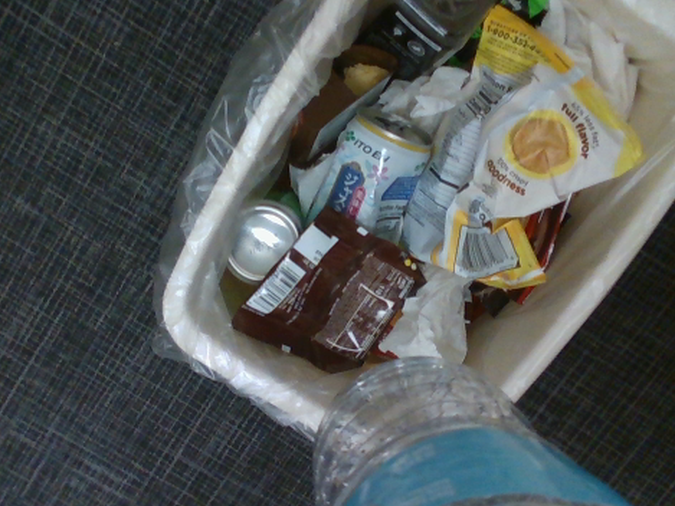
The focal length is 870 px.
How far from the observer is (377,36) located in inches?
21.93

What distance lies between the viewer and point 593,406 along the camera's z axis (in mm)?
948

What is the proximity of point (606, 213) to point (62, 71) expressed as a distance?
0.560 metres

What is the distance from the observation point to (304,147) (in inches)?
22.86

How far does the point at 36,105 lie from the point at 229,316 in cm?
43.5

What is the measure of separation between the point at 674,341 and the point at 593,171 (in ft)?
1.518

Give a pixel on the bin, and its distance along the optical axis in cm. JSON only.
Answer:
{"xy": [672, 40], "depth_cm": 49.1}

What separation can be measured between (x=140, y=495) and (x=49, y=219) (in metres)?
0.326

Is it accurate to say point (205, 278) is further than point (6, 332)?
No

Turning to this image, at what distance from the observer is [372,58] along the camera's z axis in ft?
1.881

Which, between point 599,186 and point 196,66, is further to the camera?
point 196,66

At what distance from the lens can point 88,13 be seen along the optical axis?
2.746ft

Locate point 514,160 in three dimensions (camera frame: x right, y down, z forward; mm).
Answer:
(107, -56, 535)

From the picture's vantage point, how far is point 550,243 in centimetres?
56.3

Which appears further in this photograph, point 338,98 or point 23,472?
point 23,472

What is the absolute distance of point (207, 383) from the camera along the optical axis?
936 mm

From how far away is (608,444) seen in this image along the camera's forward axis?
37.78 inches

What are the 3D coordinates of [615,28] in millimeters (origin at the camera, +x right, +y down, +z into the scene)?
(164, -133, 525)
